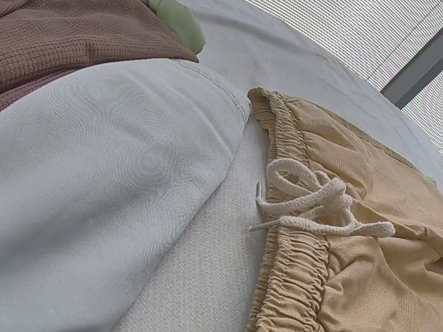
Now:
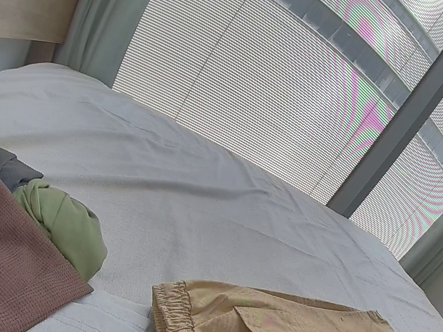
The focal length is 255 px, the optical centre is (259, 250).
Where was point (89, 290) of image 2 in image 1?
[196, 60]
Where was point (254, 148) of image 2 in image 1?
[308, 22]
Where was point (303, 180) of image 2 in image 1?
[352, 68]
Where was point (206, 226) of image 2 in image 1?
[279, 62]
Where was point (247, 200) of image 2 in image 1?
[310, 58]
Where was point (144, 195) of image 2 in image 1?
[218, 27]
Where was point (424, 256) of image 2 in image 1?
out of view
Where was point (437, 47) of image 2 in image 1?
out of view
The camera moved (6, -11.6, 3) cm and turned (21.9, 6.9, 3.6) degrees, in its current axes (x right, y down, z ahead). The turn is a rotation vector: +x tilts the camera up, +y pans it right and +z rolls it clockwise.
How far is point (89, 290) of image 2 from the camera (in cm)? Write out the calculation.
Match in image 1: (196, 60)
Lens distortion: too large to triangulate
Depth by eye ≈ 19.5 cm
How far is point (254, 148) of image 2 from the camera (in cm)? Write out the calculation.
Match in image 1: (308, 22)
Lens distortion: too large to triangulate
Depth by eye ≈ 118.6 cm
